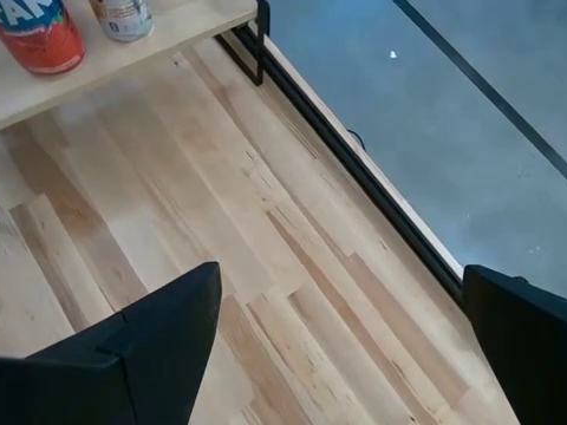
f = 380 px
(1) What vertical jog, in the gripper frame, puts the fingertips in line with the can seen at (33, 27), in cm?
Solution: In tool coordinates, the vertical delta from the gripper's pointing axis to the can seen at (33, 27) is 9.2 centimeters up.
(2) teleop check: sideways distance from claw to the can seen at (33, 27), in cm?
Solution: Relative to the jaws, the side-to-side position of the can seen at (33, 27) is 26.5 centimeters left.
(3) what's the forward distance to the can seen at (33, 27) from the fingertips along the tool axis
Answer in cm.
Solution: To be level with the can seen at (33, 27), the gripper must still advance 28.1 centimeters.
